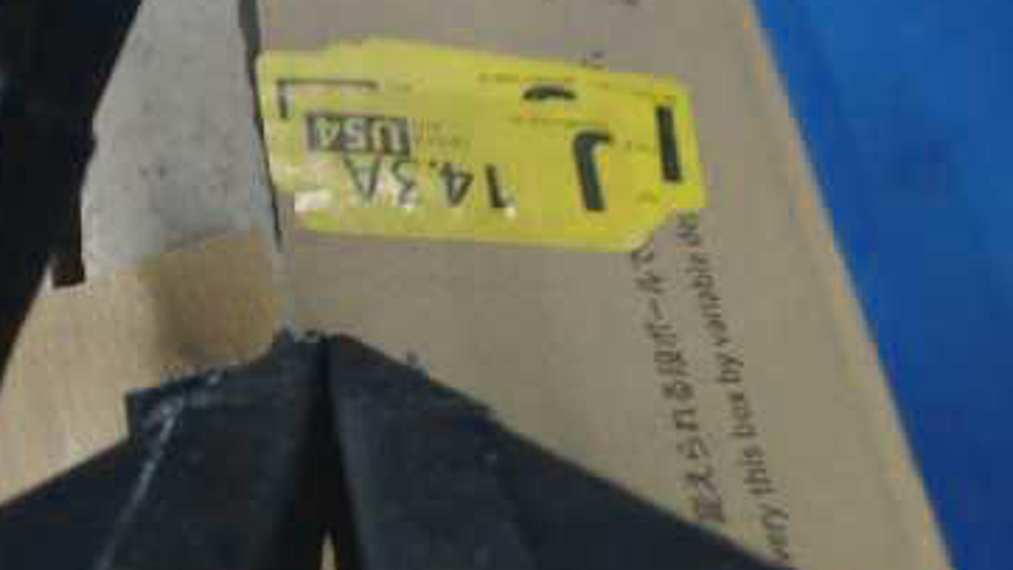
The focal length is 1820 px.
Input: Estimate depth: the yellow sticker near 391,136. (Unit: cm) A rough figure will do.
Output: approximately 24 centimeters
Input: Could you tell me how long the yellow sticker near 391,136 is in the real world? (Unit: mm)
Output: approximately 59 millimeters
